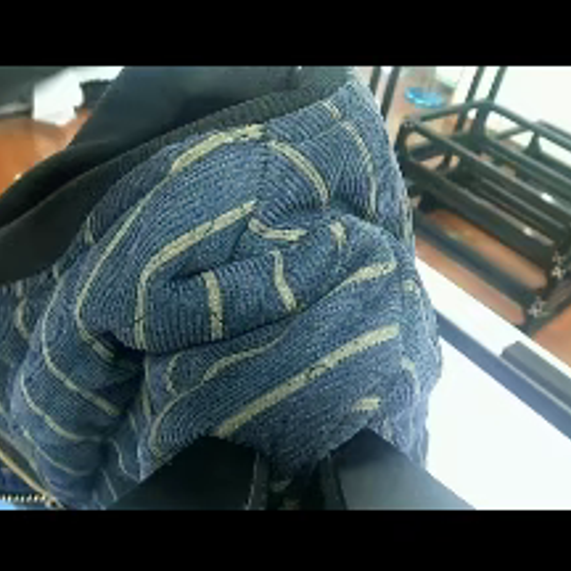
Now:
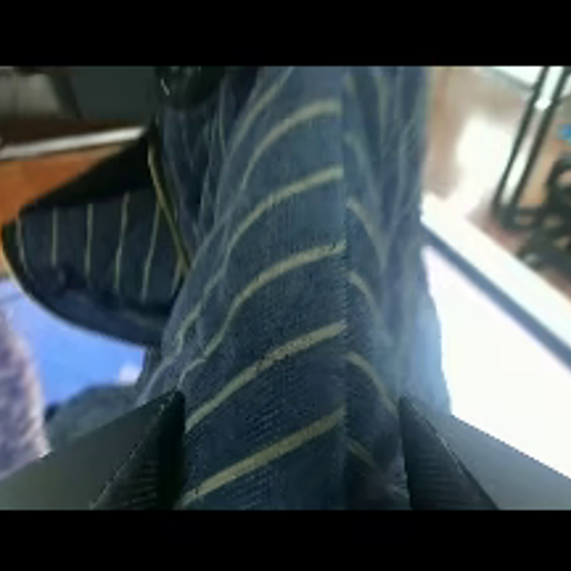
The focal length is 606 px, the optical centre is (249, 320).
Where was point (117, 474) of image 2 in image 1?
on the gripper
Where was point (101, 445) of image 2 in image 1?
on the gripper
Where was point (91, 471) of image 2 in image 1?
on the gripper
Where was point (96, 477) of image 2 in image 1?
on the gripper
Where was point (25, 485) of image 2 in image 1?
on the gripper
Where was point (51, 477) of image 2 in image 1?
on the gripper
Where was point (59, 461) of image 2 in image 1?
on the gripper
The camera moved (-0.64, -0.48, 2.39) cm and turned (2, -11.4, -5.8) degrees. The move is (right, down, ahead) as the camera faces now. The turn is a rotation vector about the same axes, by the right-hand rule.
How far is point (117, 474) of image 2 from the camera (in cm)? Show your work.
Match in image 1: it moves with the camera, so can't triangulate
Depth by eye ≈ 11.8 cm
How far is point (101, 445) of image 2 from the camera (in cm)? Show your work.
Match in image 1: it moves with the camera, so can't triangulate
Depth by eye ≈ 12.6 cm
